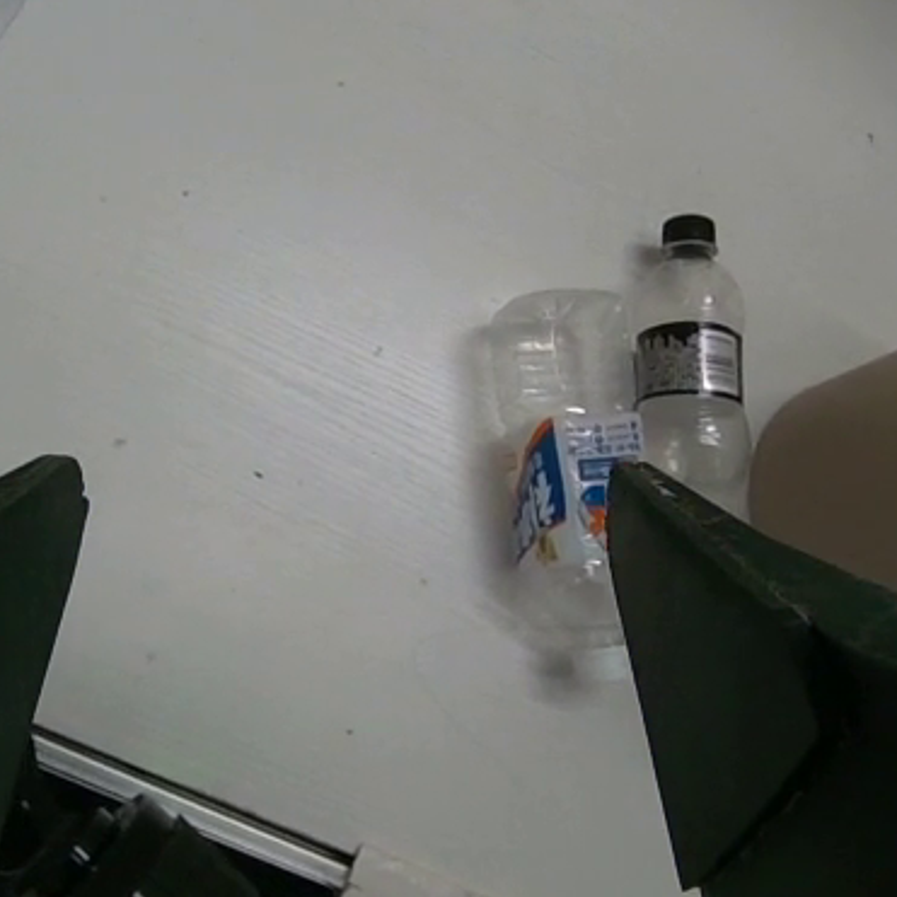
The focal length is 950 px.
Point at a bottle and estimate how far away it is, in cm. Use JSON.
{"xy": [685, 310], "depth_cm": 51.0}
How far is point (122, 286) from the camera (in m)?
0.492
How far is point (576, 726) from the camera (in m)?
0.496
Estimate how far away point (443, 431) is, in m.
0.515
